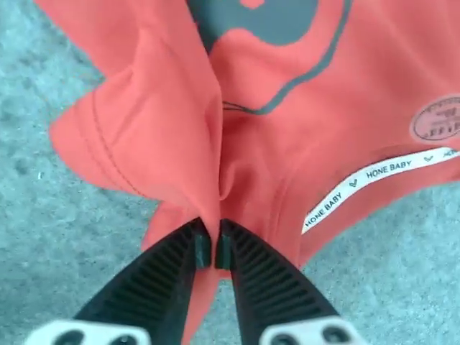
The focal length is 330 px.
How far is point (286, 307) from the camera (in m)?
0.085
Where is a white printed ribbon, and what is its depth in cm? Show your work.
Pixel: (359, 184)
Endpoints: (308, 212), (440, 147)
Size in the image = √((440 − 308)² + (212 − 147)²) = 147 px
Real size ≈ 7.9 cm
Depth = focal length × real size / size in the image = 330 × 7.9 / 147 = 17.7 cm
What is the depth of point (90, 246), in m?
0.180
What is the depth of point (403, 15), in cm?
15.0
